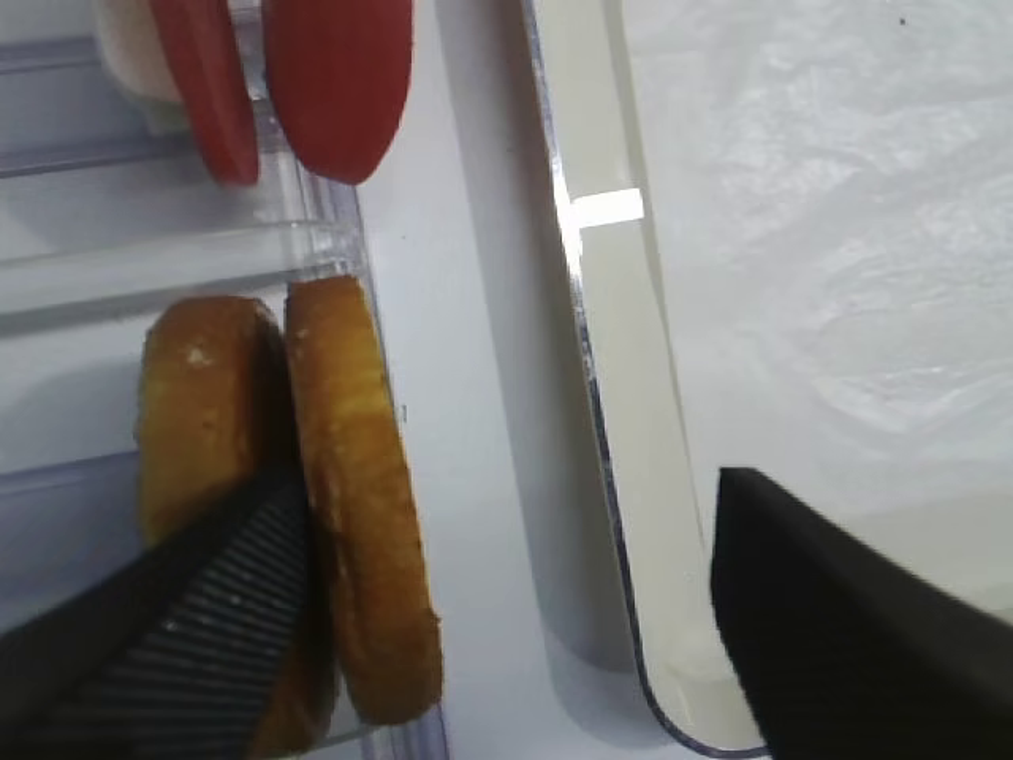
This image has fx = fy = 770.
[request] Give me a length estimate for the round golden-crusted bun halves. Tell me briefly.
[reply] About 8.2 cm, I think.
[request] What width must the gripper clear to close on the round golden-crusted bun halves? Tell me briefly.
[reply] 1.6 cm, roughly.
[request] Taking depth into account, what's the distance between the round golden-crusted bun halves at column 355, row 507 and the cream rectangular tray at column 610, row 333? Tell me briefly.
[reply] Estimated: 12.8 cm.
